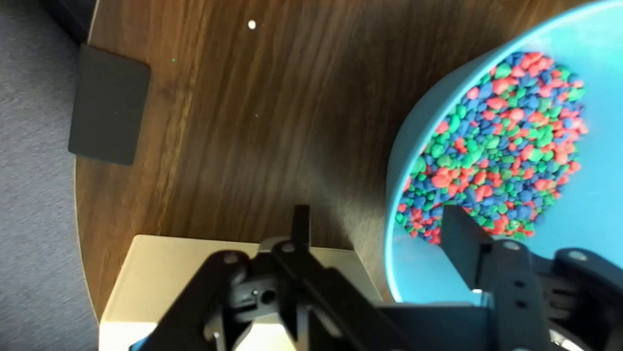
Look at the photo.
Input: Tell me how far into the scene the blue bowl located at (603, 171) sits, measured from the camera.
Output: Approximately 218 mm
Input: For the log: distance between the spot at (285, 208) and the blue bowl located at (603, 171)?
Output: Approximately 194 mm
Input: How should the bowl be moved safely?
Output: Keep it level to avoid spills.
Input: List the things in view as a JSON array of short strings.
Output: ["light blue bowl", "small red, green and blue pieces", "brown wood-grain tabletop", "flat black rectangular object", "beige flat-topped object", "black gripper", "grey carpet-like surface"]
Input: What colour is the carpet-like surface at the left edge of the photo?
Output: The surface at the left edge is grey.
